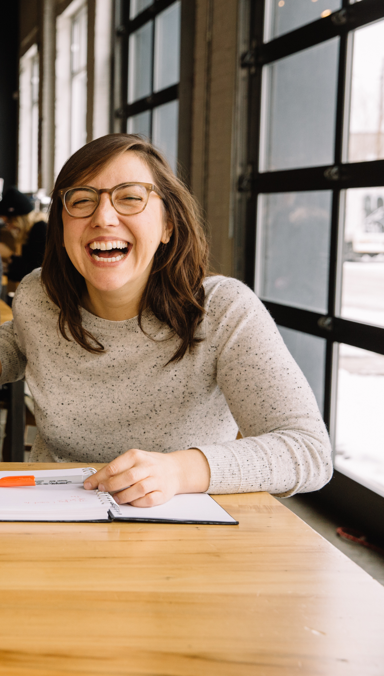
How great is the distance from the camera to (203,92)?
11.2 feet

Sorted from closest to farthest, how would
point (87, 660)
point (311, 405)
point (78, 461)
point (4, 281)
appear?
point (87, 660), point (311, 405), point (78, 461), point (4, 281)

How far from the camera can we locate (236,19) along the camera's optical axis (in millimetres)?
2979

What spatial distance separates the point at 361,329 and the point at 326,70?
43.5 inches

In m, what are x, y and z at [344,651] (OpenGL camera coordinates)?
(0.14, -0.28, -0.53)

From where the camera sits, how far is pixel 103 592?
0.60 metres

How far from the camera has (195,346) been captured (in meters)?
1.16

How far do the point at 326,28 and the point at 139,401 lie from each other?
194 cm

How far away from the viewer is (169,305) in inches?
47.4

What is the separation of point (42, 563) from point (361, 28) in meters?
2.23

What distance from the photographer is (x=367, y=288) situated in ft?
7.28

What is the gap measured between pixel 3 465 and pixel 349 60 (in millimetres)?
2041

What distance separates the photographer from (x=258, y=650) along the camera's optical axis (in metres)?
0.52

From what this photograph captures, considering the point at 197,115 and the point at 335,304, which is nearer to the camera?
the point at 335,304

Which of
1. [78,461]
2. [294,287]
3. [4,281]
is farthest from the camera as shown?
[4,281]

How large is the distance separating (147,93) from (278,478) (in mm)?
4405

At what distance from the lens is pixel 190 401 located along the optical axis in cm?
120

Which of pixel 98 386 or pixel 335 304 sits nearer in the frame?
pixel 98 386

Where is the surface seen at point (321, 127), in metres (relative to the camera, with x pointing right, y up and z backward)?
(0.55, 0.89, -2.52)

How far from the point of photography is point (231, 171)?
3.10 metres

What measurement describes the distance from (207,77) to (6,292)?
2167mm

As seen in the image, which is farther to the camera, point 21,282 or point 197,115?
point 197,115

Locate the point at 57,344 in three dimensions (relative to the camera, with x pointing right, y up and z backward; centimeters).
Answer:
(-28, -1, -123)
